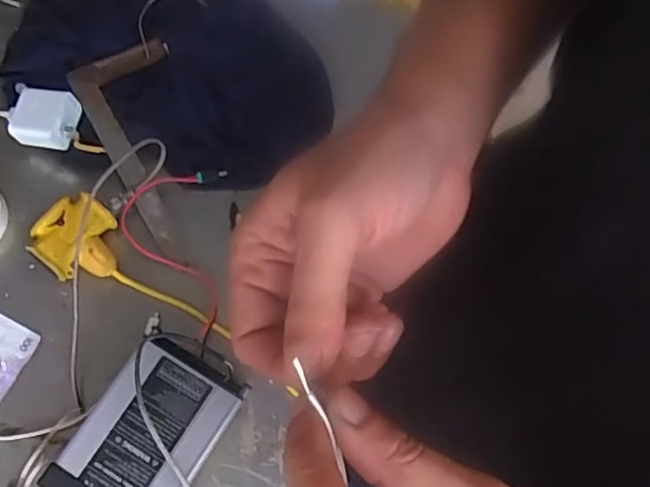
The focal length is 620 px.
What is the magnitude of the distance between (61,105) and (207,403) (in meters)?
0.346

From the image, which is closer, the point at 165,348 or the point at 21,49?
the point at 165,348

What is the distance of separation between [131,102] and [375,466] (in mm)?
580

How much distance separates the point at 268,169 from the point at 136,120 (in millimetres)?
151

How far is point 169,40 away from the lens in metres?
0.716

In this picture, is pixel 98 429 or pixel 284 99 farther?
pixel 284 99

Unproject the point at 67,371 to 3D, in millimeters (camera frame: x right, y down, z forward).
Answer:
(-257, 128, 581)

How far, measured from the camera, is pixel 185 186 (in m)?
0.676

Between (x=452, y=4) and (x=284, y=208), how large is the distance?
0.131 metres

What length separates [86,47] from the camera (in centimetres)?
69.4

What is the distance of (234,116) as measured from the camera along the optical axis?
2.249ft

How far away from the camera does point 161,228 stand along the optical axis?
64.3 centimetres

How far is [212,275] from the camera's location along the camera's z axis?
63.2 cm

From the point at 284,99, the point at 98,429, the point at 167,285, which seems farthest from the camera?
the point at 284,99

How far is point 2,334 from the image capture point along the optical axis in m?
0.591

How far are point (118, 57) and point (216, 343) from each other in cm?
34.4

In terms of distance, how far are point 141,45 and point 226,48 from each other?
9.5 centimetres

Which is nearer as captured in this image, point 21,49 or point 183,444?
point 183,444

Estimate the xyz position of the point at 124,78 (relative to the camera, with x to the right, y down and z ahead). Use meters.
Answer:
(-0.227, -0.180, 0.697)

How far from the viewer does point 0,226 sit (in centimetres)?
63.7

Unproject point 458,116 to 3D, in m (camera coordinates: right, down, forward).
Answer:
(0.051, -0.048, 0.264)

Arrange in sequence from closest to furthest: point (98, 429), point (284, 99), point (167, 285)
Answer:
point (98, 429), point (167, 285), point (284, 99)

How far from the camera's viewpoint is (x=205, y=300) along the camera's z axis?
24.59 inches
